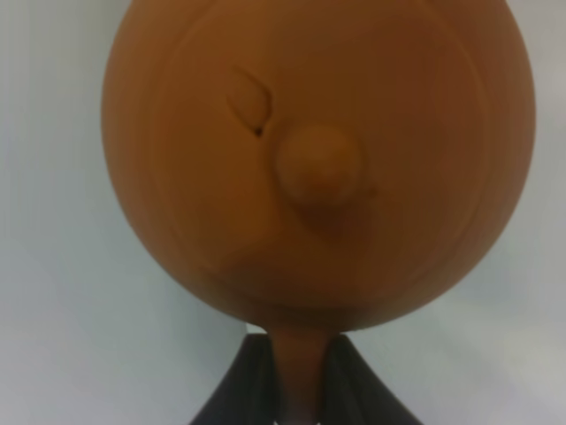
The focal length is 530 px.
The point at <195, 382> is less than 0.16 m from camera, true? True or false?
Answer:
false
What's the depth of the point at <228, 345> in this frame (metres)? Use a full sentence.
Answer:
The z-distance from the camera to the point at <228, 345> is 0.301 m.
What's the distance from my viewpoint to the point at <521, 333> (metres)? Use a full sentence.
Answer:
From the viewpoint of this photo, the point at <521, 333> is 0.220 m away.
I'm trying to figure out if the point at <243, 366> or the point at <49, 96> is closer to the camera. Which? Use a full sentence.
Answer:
Between the point at <243, 366> and the point at <49, 96>, the one closer to the camera is the point at <243, 366>.
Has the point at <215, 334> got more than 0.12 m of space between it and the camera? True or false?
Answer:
true
